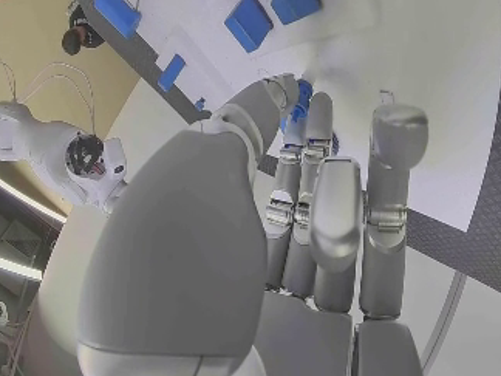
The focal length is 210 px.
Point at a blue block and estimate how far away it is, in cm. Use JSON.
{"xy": [249, 23], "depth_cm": 10.3}
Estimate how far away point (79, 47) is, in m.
1.467
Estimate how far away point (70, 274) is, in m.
1.103
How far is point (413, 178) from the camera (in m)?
0.135
